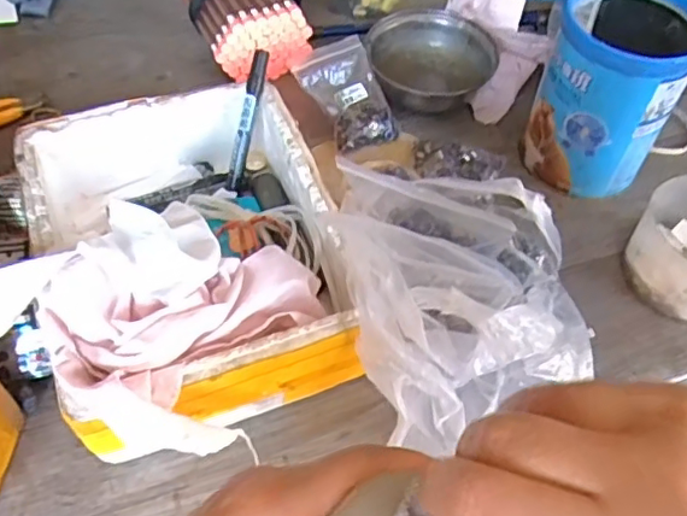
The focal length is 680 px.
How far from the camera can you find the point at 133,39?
81.7 centimetres

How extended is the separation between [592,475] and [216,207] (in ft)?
1.617

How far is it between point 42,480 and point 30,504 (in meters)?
0.018

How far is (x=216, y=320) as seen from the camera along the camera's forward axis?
0.475m

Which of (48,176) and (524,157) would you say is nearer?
(48,176)

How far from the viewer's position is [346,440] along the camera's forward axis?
0.537 meters

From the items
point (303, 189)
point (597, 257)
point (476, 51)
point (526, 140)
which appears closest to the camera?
point (303, 189)

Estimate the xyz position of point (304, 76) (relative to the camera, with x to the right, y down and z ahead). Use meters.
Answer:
(-0.041, -0.189, 0.708)

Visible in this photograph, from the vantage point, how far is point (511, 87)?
0.785m

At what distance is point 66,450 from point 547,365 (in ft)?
1.248

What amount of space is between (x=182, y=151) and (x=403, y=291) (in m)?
0.294

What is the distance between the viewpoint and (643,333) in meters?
0.602

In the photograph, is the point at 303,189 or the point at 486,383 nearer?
the point at 486,383

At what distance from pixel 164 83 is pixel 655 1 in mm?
518

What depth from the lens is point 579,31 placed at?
589mm

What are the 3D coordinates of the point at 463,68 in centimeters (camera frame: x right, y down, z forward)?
(14.1, -22.3, 79.5)

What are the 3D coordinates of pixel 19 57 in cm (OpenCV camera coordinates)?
(-37.6, -23.3, 79.1)

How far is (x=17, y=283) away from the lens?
1.587ft

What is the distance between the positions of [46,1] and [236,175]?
419 mm

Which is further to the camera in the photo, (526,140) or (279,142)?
(526,140)

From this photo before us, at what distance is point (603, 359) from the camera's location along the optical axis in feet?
1.921

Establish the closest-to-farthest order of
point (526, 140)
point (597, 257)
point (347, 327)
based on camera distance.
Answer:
point (347, 327) → point (597, 257) → point (526, 140)

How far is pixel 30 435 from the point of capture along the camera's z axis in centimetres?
53.0
